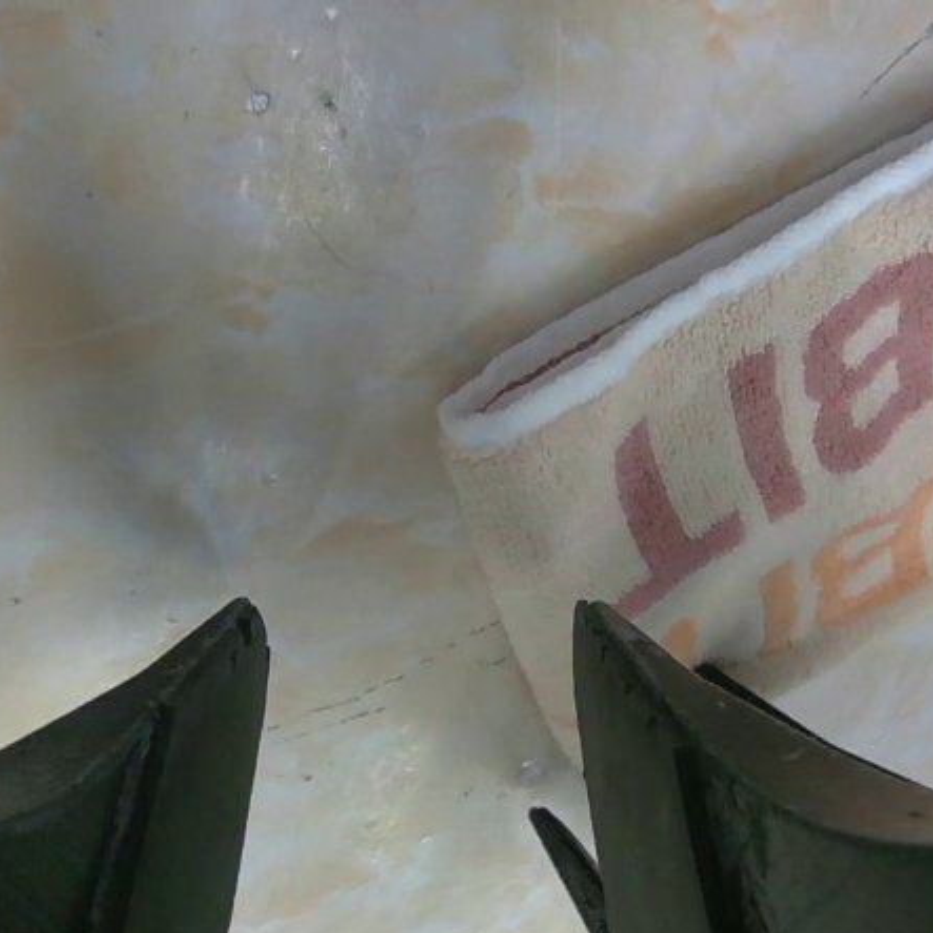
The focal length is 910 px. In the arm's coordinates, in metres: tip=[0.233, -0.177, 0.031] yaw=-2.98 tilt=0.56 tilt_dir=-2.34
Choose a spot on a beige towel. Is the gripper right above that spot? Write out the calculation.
Beige towel: pixel (790, 441)
Where the gripper would land: (363, 555)
Error right in the picture: about 0.087 m
Error up in the picture: about 0.011 m
Picture right, in the arm's axes = (cos(yaw), sin(yaw)) = (cos(-2.98), sin(-2.98)) = (-0.987, -0.161)
Picture up, in the arm's axes = (-sin(yaw), cos(yaw)) = (0.161, -0.987)
Move = error right * picture right + error up * picture up = 0.087 * (-0.987, -0.161) + 0.011 * (0.161, -0.987) = (-0.084, -0.025) m
Goal = tip + move = (0.233, -0.177) + (-0.084, -0.025) = (0.149, -0.202) m
Distance to move = sqrt((-0.084)^2 + (-0.025)^2) = 0.088 m
Lined up (within 0.02 m)? 0.088 >= 0.02, so no
